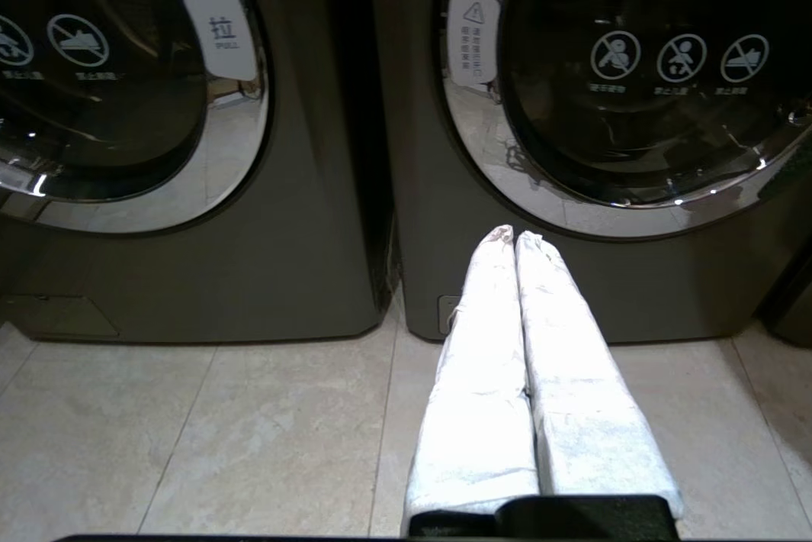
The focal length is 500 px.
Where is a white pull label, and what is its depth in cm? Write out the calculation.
Position in the image: (479, 58)
Edges: (447, 42), (495, 42)
Size in the image = 495 - 447 = 48 px
True size ≈ 5.0 cm
Distance from the camera = focal length * true size / size in the image = 500 * 5.0 / 48 = 52.1 cm
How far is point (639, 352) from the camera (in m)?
0.95
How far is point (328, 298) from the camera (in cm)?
84.4
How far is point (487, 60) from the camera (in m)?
0.54
